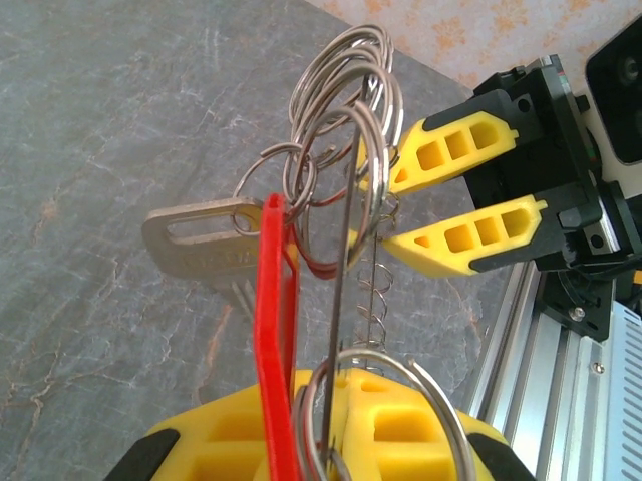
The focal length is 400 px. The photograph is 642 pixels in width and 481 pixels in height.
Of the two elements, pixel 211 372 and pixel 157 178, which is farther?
pixel 157 178

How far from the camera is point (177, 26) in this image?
0.532 meters

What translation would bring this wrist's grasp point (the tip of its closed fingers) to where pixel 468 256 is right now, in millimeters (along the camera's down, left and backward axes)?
(-29, -63, -71)

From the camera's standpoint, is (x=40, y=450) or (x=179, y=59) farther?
(x=179, y=59)

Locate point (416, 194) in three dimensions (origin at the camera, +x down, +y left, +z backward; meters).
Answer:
(-0.052, -0.112, -0.439)

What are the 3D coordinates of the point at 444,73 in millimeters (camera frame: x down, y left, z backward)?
(-296, -227, -691)

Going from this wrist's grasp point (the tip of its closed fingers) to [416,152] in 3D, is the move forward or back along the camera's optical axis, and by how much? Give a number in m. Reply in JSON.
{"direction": "forward", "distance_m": 0.072}

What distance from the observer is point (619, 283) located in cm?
43.2

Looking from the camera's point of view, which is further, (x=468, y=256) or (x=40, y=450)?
(x=40, y=450)

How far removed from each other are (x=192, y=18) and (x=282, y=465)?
633 mm

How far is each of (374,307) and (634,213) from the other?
198 millimetres

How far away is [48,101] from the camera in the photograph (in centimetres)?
39.1

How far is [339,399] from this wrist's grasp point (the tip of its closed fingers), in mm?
20

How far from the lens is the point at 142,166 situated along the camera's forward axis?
369 millimetres

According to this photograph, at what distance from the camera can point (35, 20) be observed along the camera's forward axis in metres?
0.465

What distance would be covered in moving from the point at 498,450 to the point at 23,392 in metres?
0.282

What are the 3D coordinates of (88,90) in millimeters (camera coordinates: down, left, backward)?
(-160, 241, -414)

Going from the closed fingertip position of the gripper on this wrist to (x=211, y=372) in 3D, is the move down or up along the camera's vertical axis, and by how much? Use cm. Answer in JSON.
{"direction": "down", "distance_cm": 5.7}

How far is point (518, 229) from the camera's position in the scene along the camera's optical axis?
0.166 meters

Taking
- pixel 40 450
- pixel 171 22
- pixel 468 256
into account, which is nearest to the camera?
pixel 468 256

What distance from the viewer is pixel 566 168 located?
0.555ft

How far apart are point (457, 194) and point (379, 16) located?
16.47 inches

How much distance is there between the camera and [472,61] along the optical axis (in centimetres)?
65.6

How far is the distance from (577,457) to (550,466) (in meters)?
0.027

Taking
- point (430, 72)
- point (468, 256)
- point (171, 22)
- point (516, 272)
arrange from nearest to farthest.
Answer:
1. point (468, 256)
2. point (516, 272)
3. point (171, 22)
4. point (430, 72)

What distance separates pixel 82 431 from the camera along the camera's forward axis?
0.235 meters

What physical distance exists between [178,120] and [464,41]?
0.496 meters
